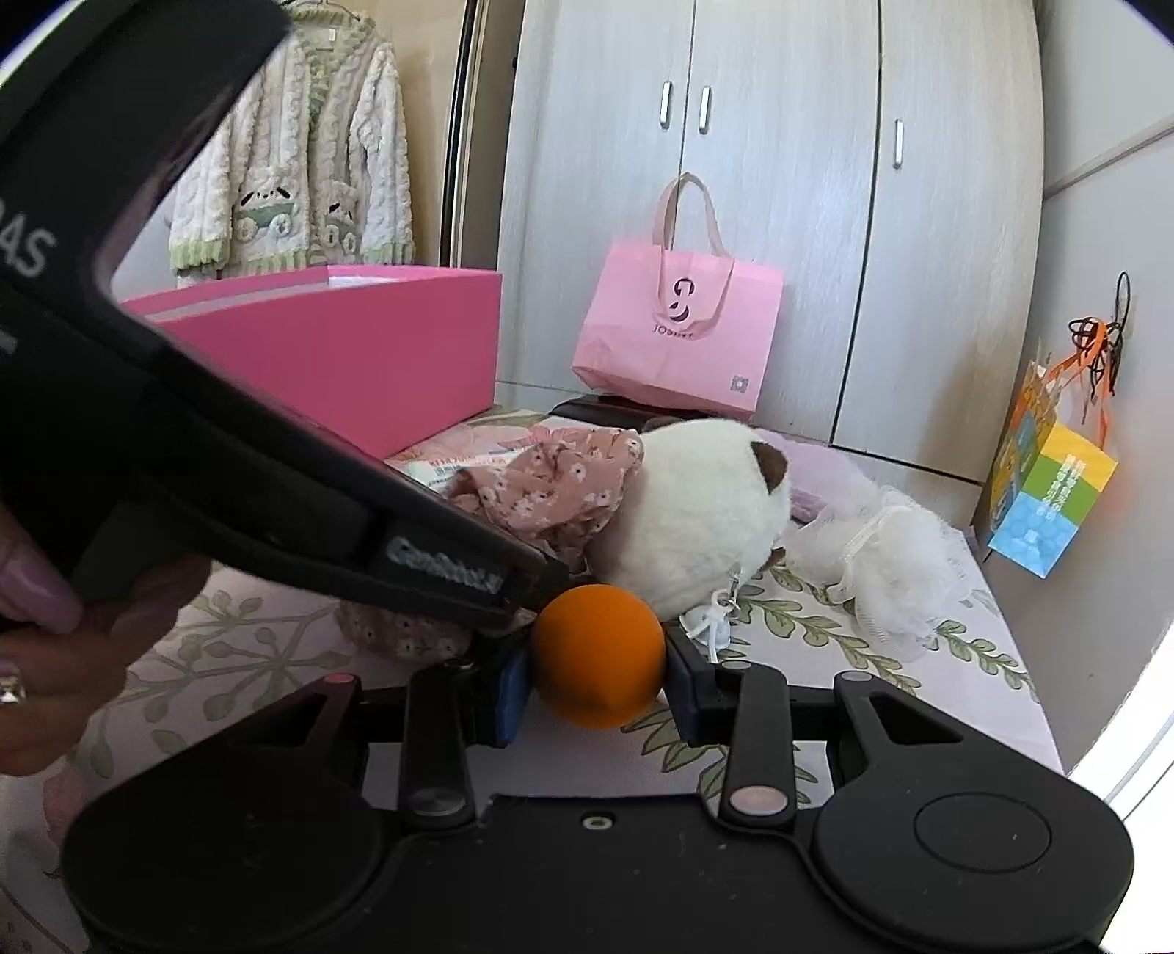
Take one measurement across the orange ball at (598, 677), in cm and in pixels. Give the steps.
Actual span ~ 3.4 cm
Opposite edges: (598, 585), (598, 728)
Span in the image = 728 - 585 = 143 px
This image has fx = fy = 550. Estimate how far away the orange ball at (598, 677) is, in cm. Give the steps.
Distance = focal length * actual span / span in the image = 550 * 3.4 / 143 = 13.1 cm
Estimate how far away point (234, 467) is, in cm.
5.5
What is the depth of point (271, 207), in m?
0.78
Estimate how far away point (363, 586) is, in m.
0.07
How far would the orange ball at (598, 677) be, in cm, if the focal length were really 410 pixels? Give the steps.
Distance = focal length * actual span / span in the image = 410 * 3.4 / 143 = 9.7 cm
